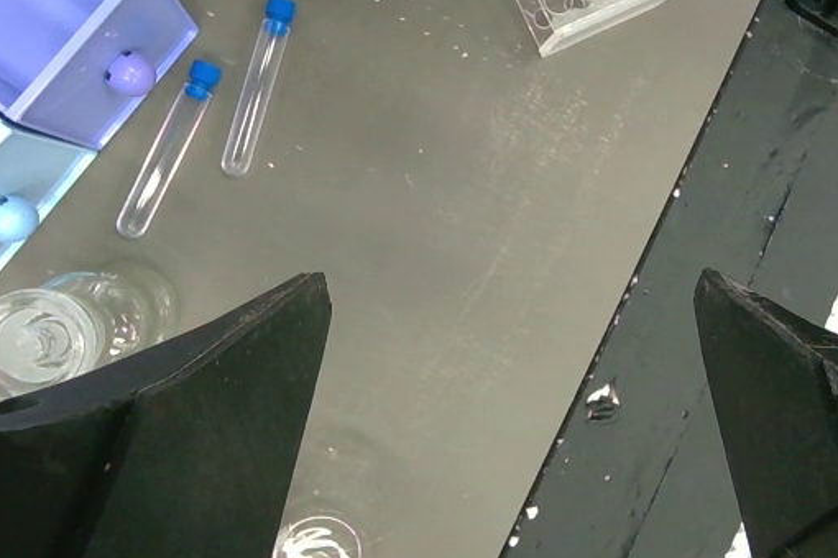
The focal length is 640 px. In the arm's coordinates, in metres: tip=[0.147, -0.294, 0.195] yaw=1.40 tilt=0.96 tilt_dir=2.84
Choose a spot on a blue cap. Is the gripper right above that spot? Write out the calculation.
Blue cap: at (278, 5)
Going straight down, the gripper lands at: (444, 273)
Gap right in the picture: about -0.082 m
Gap up in the picture: about 0.128 m
Picture right, in the arm's axes = (cos(yaw), sin(yaw)) = (cos(1.40), sin(1.40)) = (0.170, 0.985)
Picture up, in the arm's axes = (-sin(yaw), cos(yaw)) = (-0.985, 0.170)
Move = gap right * picture right + gap up * picture up = -0.082 * (0.170, 0.985) + 0.128 * (-0.985, 0.170) = (-0.140, -0.059) m
New position = tip + move = (0.147, -0.294) + (-0.140, -0.059) = (0.007, -0.353) m
Distance to move = sqrt((-0.140)^2 + (-0.059)^2) = 0.152 m
Lined up (within 0.02 m)? 0.152 >= 0.02, so no
